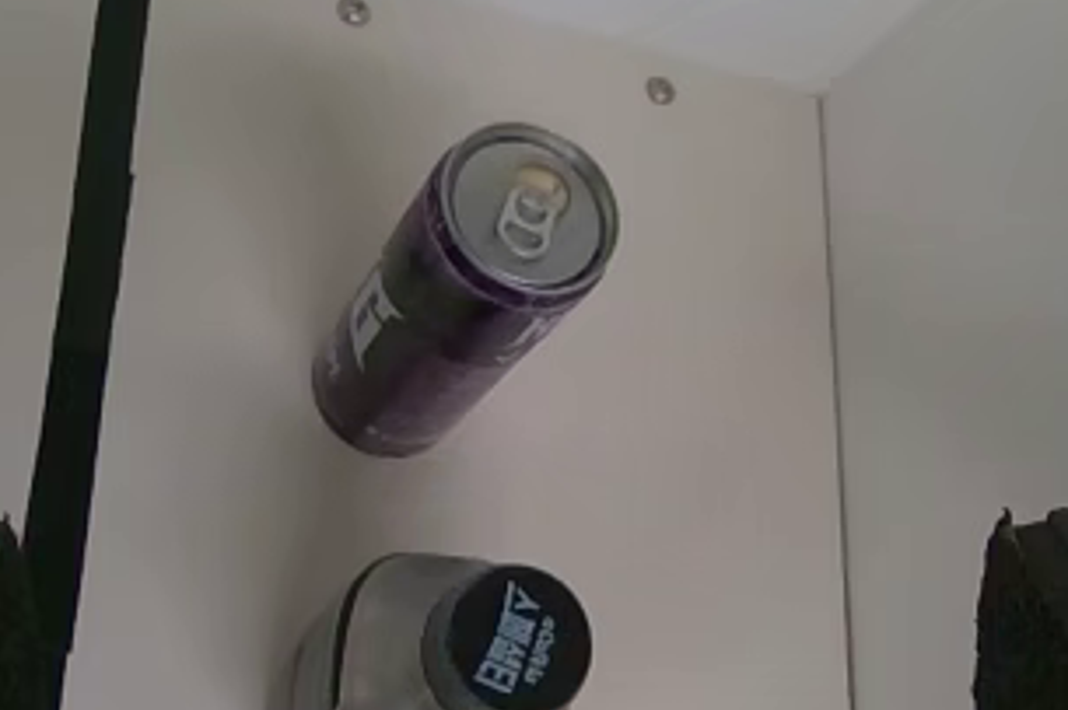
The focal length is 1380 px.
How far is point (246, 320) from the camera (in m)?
0.508
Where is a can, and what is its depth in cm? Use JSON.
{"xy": [509, 232], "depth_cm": 38.9}
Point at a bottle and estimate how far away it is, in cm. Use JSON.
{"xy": [421, 697], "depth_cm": 35.0}
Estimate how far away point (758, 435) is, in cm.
58.7
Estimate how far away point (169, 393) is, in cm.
48.8
